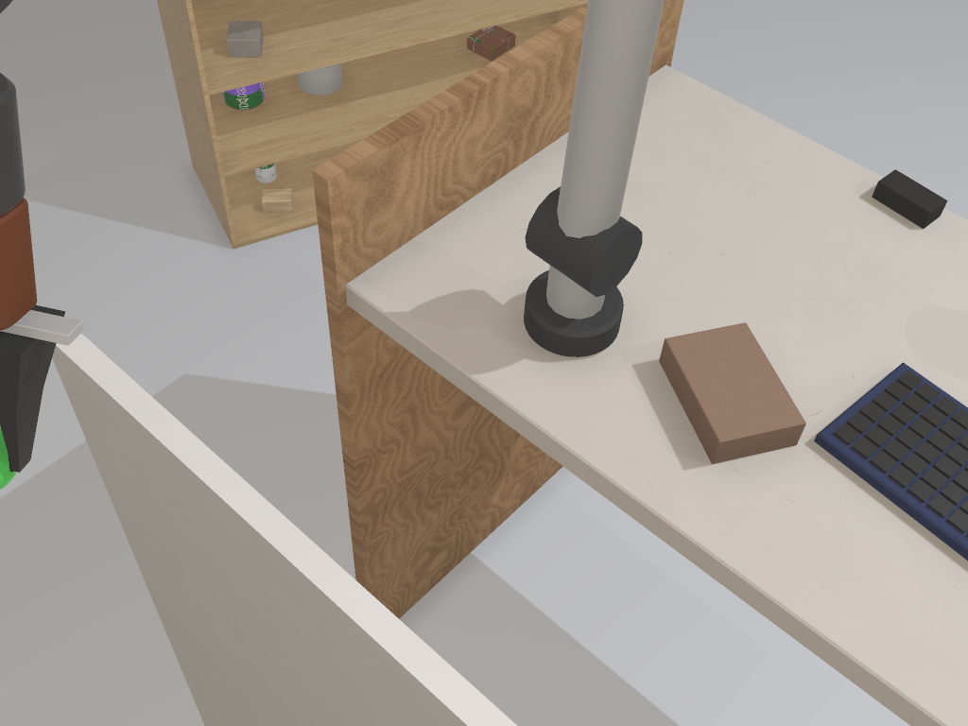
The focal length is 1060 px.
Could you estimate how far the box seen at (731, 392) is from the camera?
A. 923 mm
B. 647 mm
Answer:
A.
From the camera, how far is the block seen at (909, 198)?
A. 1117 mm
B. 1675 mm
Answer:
A.
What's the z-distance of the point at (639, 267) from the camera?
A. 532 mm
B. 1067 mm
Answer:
B.
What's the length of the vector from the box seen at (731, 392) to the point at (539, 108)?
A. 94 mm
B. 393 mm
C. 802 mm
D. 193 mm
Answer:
B.
